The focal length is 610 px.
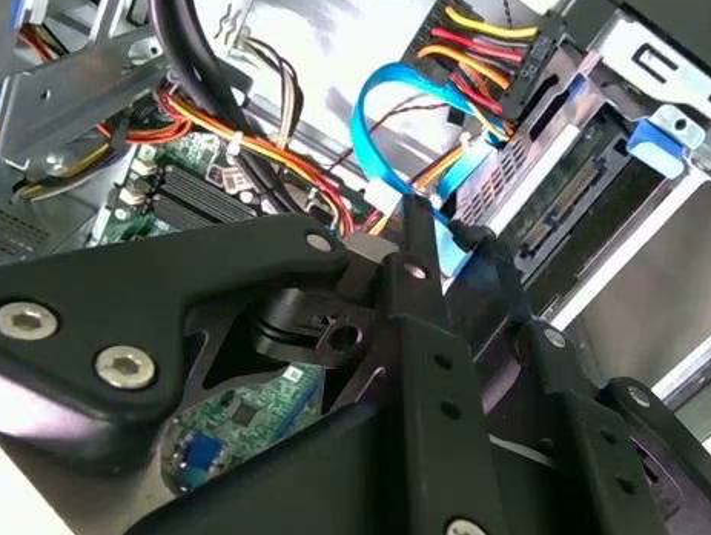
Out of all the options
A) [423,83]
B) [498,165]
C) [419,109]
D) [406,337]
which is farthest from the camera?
[419,109]

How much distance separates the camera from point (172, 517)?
6.1cm

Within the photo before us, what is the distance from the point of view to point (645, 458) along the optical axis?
10.7 centimetres

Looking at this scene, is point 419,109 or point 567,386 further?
point 419,109

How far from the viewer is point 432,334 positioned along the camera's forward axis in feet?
0.316

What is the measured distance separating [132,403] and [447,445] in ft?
0.122

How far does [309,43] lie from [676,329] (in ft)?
0.749

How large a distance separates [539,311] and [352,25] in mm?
189

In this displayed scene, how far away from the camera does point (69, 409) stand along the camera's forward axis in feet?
0.213

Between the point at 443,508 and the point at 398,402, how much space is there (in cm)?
1.9

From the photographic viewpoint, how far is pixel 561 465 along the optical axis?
9.0 centimetres

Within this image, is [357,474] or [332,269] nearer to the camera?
[357,474]

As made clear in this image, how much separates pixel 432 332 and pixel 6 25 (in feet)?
0.459

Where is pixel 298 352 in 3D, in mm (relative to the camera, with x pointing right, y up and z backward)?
(-10, -16, -114)

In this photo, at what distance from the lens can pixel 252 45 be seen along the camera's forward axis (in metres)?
0.291

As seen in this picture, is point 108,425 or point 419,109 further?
point 419,109

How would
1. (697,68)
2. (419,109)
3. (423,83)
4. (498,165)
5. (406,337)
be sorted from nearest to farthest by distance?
(406,337) < (697,68) < (423,83) < (498,165) < (419,109)

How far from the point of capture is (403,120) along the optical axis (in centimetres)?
33.9

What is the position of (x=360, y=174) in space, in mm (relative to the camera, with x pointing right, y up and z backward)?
(3, 53, -354)

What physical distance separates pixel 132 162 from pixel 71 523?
0.305 m

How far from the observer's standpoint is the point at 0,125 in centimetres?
19.5

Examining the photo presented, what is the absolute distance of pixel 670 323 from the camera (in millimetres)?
246

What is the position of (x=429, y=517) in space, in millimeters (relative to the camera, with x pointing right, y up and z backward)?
(8, -27, -64)
